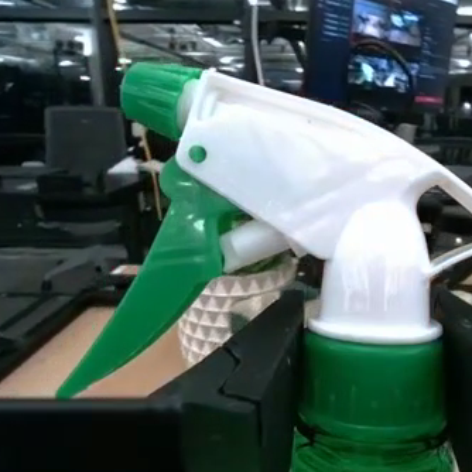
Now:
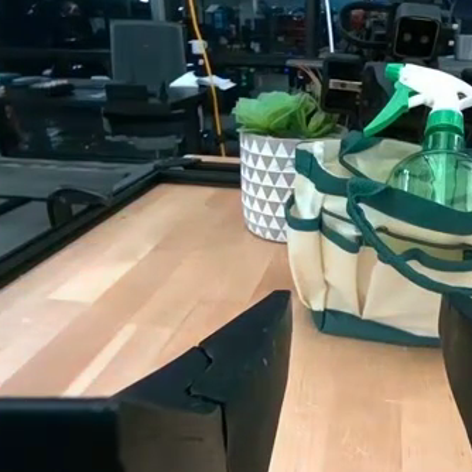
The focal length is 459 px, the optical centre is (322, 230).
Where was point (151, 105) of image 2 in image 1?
[87, 195]
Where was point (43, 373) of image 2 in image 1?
out of view
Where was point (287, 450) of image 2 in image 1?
out of view
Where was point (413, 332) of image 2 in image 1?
out of view
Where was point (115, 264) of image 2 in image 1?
hidden
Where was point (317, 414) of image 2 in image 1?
out of view
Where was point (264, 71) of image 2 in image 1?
hidden
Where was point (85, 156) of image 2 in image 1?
[14, 242]
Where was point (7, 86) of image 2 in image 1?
out of view
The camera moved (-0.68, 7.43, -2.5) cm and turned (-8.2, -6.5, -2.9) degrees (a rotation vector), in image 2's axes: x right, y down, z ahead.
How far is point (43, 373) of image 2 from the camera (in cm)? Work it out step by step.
Same point in image 1: out of view, so can't triangulate
Depth by eye ≈ 33.5 cm
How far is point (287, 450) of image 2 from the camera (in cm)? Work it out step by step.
Same point in image 1: out of view, so can't triangulate
Depth by eye ≈ 28.0 cm
